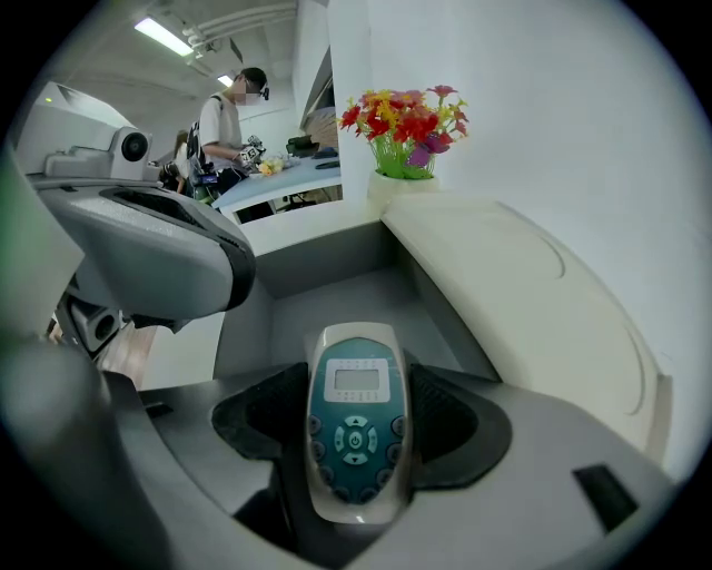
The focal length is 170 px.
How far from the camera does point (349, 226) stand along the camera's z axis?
0.416 ft

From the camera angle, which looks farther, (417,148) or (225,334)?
(417,148)

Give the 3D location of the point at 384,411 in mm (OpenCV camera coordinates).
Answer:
(12, 60, 68)

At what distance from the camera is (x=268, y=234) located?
0.269 metres

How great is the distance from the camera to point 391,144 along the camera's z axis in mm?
151

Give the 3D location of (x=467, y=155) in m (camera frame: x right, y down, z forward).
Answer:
(0.235, -0.277, 0.270)

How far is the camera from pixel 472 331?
0.061 m

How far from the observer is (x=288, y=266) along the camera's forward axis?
0.445 ft

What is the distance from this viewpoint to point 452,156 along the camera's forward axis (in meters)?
0.307

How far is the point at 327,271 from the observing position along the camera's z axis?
0.150 m

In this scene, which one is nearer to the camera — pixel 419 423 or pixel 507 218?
pixel 419 423

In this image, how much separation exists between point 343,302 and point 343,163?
66.7cm

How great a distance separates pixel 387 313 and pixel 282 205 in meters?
2.454

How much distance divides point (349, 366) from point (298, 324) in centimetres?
7.3

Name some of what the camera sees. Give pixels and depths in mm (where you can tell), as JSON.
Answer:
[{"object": "open container", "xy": [333, 295], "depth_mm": 153}, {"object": "lid", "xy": [523, 291]}, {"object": "remote control", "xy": [357, 440], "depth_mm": 60}]

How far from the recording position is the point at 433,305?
0.123 meters

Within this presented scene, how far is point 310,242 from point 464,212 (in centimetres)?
12.8

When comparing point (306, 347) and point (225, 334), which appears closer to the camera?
point (225, 334)
